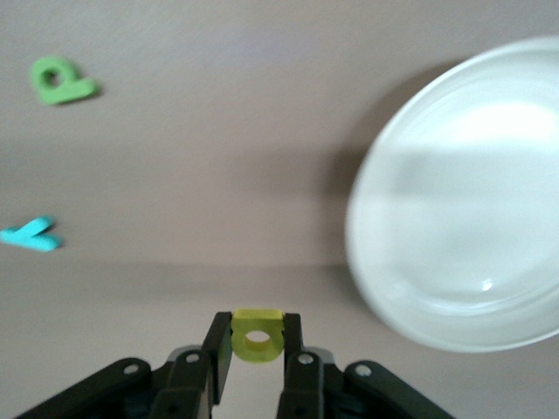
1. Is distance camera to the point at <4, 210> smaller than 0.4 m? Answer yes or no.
yes
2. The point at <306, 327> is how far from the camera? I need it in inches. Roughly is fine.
It's about 10 in away.
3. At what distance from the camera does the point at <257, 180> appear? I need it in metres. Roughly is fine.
Estimated at 0.22 m.
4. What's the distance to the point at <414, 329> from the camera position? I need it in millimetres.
It's 234 mm away.
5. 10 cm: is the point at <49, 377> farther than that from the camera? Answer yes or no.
yes
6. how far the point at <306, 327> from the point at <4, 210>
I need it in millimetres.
226 mm
